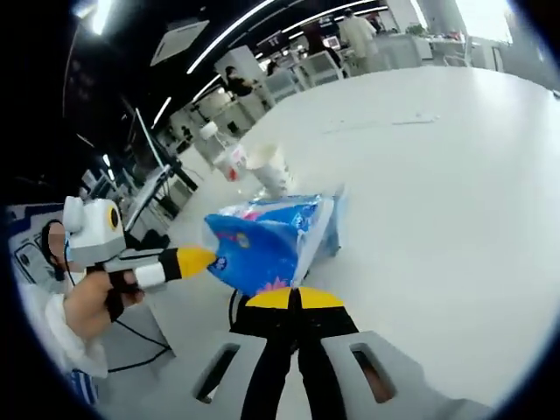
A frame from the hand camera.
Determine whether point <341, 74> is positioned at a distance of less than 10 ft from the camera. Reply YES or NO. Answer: YES
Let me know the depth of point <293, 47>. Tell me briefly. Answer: Depth: 8.3 ft.
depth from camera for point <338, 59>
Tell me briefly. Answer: The depth is 6.3 ft.
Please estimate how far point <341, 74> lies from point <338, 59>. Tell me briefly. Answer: Around 0.8 ft.
